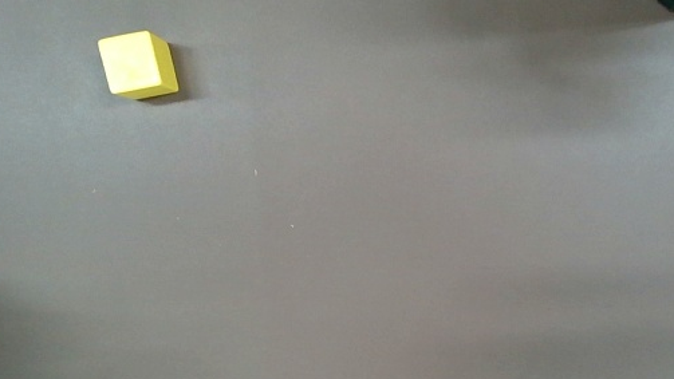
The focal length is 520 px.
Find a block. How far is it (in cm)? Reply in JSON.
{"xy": [137, 64], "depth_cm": 47.4}
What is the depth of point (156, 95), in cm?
52.4
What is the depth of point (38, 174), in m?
0.543
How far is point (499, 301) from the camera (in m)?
0.576
